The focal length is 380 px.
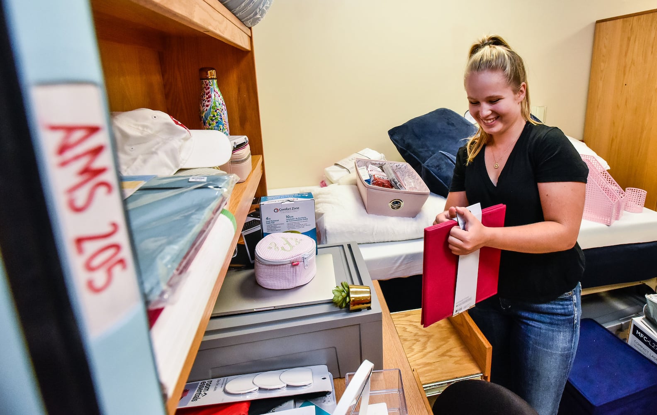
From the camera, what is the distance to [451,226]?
100 centimetres

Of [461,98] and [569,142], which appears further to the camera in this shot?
[461,98]

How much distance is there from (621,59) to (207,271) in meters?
3.09

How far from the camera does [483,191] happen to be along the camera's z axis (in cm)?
115

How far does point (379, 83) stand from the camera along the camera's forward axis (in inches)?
96.7

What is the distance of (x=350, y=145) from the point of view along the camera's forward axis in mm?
2521

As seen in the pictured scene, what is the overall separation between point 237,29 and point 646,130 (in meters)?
2.60

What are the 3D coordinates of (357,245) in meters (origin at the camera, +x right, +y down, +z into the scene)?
(0.10, 0.13, 1.30)

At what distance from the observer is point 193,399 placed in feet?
2.67

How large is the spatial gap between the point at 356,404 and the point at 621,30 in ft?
9.63

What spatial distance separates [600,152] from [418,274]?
6.38ft

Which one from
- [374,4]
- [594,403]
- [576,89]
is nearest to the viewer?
[594,403]

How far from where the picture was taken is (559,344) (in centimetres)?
108

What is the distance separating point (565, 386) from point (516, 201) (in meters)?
0.92

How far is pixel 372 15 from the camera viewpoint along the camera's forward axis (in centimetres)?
232

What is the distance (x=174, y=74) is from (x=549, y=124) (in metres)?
2.62

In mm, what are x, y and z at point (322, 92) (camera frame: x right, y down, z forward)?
(-40, -715, 2396)

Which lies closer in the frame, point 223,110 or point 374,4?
point 223,110

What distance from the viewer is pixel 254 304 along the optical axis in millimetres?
964

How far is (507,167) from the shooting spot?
107 cm

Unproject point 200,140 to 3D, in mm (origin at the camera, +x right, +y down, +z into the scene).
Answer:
(-249, -130, 750)

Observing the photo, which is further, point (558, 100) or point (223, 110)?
point (558, 100)

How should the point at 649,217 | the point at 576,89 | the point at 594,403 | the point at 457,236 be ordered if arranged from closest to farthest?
the point at 457,236 < the point at 594,403 < the point at 649,217 < the point at 576,89
